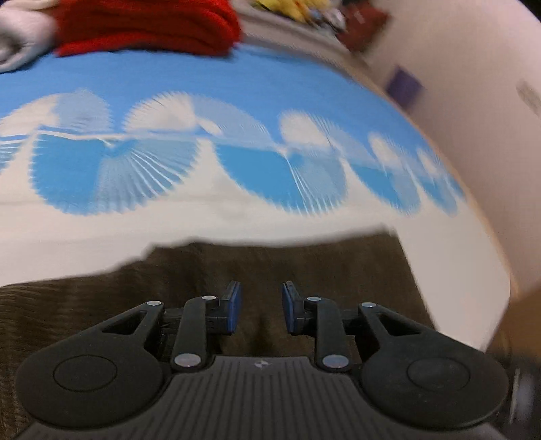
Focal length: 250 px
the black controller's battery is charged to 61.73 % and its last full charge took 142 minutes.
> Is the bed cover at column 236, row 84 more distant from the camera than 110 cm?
no
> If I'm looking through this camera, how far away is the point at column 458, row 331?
The depth of the point at column 458, row 331 is 35.6 cm.
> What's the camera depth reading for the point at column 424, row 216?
Measured from the camera, the point at column 424, row 216 is 53.7 cm away.
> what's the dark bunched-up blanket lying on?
the blue and white patterned sheet
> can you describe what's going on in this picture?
a black game controller is in the foreground, in front of a rumpled dark blanket. behind it is a bed with a blue and white patterned sheet, with some red fabric near the far end. the background on the right is brownish and out of focus.
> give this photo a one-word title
bedroom
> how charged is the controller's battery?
61.73 %
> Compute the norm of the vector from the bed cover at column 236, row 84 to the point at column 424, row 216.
The distance from the bed cover at column 236, row 84 to the point at column 424, row 216 is 57.9 cm.
